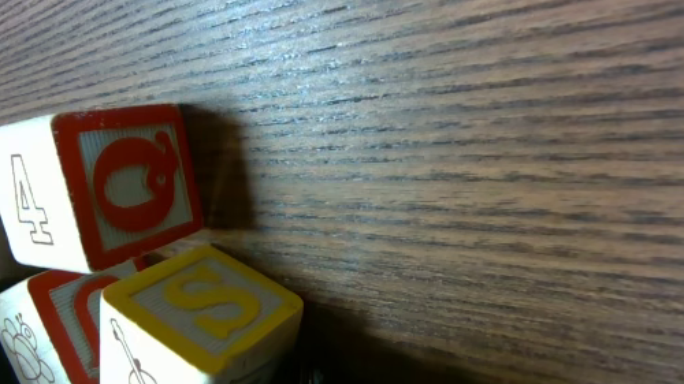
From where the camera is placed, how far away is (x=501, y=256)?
0.07 meters

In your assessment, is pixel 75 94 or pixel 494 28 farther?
pixel 75 94

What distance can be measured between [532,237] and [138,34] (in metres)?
0.09

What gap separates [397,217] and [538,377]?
35 millimetres

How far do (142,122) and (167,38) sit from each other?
2.0 cm

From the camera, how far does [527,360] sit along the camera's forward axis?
0.07 metres

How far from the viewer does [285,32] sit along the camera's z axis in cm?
8.0

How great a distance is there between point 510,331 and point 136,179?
74 mm

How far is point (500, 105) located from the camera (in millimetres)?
67

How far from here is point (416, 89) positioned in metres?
0.07

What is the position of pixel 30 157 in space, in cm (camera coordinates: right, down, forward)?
(-5.7, -0.6, 7.7)

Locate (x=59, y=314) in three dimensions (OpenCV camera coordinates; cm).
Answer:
(-6.4, 2.8, 9.5)

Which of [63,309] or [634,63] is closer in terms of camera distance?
[634,63]

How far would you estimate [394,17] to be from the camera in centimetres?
7.1

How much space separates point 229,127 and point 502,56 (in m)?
0.05

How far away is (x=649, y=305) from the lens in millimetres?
64

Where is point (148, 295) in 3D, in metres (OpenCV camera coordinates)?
(-0.037, 0.020, 0.080)

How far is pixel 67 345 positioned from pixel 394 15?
0.316ft

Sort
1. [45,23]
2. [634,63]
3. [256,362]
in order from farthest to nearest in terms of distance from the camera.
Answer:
[45,23] → [256,362] → [634,63]

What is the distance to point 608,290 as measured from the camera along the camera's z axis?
6.5 cm

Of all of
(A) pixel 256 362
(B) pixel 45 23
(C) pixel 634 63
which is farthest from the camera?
(B) pixel 45 23

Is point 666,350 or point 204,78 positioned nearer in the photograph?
point 666,350

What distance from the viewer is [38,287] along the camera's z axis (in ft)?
0.31
